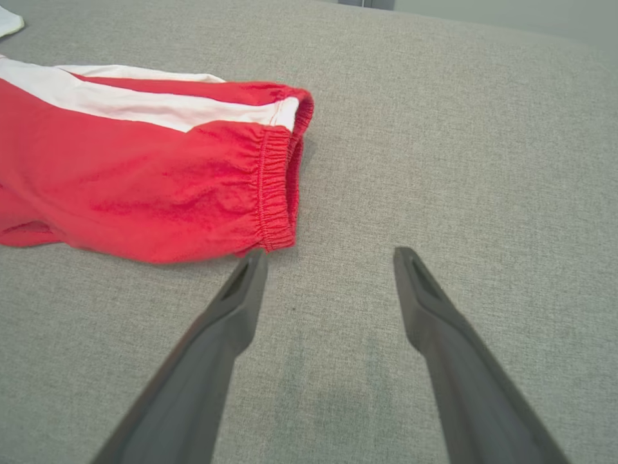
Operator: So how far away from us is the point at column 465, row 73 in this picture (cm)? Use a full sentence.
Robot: Along the camera's viewing axis, the point at column 465, row 73 is 29.8 cm out.
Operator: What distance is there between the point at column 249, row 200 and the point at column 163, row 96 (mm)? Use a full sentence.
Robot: The point at column 249, row 200 and the point at column 163, row 96 sit about 128 mm from each other.
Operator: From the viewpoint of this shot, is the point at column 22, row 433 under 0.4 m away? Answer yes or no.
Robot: Yes
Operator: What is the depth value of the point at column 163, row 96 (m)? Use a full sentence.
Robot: In this image, the depth of the point at column 163, row 96 is roughly 0.250 m.
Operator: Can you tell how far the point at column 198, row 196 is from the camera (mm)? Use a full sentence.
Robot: The estimated depth of the point at column 198, row 196 from the camera is 203 mm.
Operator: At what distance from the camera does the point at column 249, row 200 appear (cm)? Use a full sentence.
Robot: From the viewpoint of this photo, the point at column 249, row 200 is 19.8 cm away.
